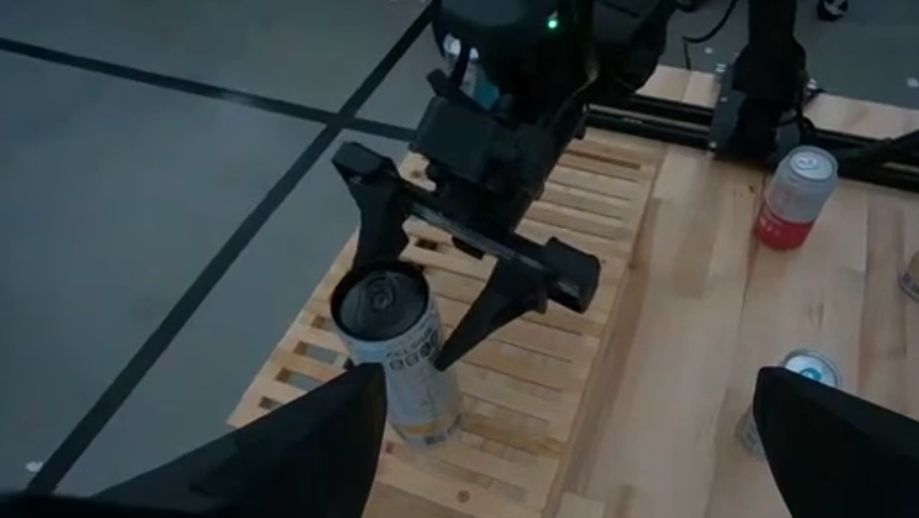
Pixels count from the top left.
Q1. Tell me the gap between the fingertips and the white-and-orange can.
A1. Distance is 210 mm.

